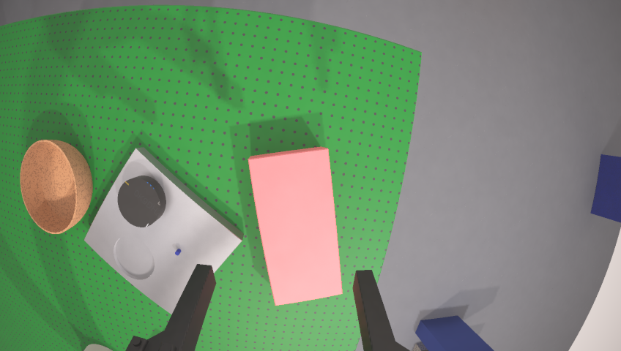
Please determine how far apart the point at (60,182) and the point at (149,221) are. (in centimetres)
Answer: 14 centimeters
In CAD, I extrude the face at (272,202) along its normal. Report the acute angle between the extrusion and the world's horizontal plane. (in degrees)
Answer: 90°
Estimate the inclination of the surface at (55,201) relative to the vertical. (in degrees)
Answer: 90°
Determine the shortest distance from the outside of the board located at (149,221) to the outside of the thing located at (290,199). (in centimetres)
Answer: 2 centimeters
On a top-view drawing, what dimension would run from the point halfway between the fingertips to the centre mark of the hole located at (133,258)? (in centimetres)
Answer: 16 centimeters
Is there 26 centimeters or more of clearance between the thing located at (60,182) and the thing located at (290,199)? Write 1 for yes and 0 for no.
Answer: 0
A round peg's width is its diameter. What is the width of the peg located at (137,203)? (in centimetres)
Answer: 5 centimeters
